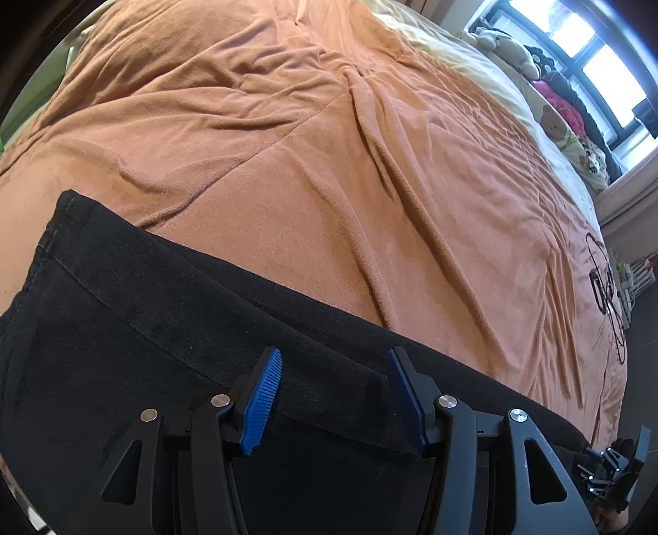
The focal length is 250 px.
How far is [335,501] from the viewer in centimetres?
10.9

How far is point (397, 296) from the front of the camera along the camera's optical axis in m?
0.176

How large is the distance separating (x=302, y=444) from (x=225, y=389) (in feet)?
0.167

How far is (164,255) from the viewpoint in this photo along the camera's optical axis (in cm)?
12.3

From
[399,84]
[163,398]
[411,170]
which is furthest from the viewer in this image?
[399,84]

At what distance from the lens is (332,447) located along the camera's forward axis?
0.121 metres

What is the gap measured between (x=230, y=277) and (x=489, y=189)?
30.5 centimetres

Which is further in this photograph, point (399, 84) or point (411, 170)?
point (399, 84)

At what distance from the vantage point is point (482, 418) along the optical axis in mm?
68

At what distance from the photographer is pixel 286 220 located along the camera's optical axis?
0.571 ft

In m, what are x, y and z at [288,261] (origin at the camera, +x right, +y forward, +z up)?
(-0.028, 0.163, 0.015)

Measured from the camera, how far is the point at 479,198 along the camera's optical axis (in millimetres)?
243

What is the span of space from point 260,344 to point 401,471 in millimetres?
120

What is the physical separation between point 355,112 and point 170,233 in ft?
0.739

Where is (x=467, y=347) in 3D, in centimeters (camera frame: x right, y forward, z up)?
(11.2, 18.2, -5.1)

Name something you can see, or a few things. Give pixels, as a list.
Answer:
- window (596,53)

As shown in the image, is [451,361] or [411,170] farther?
[411,170]

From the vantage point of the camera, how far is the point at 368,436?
0.424 feet
